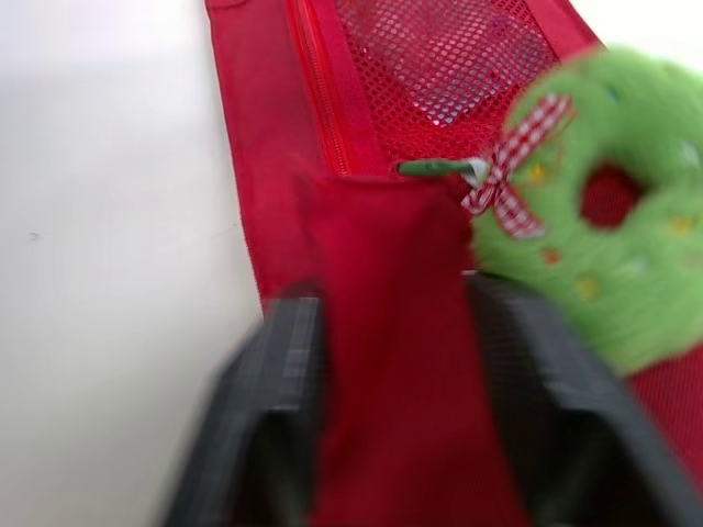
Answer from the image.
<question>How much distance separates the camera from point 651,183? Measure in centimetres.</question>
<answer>8.8 centimetres, roughly.</answer>
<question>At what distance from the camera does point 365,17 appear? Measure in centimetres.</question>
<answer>Maybe 17.9 centimetres.</answer>
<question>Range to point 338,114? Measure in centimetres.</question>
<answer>15.9 centimetres or so.</answer>
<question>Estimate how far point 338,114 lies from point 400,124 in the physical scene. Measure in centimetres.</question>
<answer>Around 2.3 centimetres, point to point.</answer>
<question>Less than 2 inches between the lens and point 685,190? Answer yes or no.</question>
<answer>no</answer>
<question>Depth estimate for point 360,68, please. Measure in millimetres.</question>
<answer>169 millimetres, roughly.</answer>
